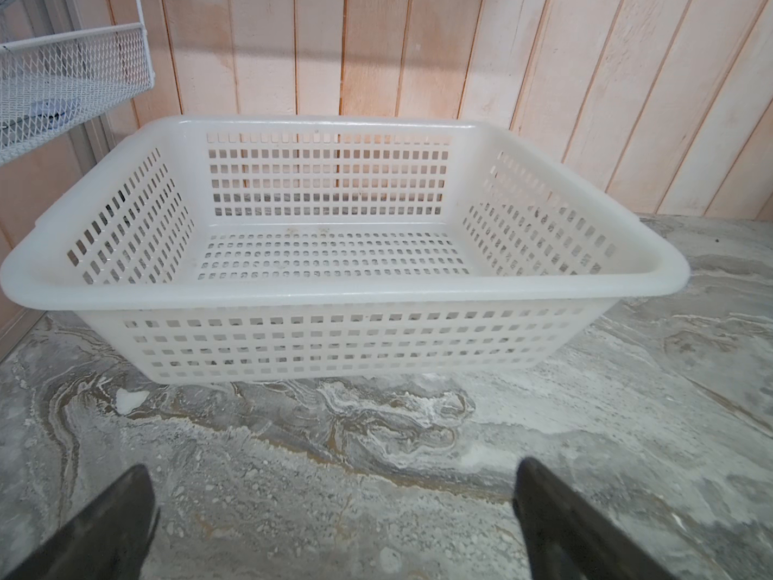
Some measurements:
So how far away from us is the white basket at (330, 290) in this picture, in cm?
16.8
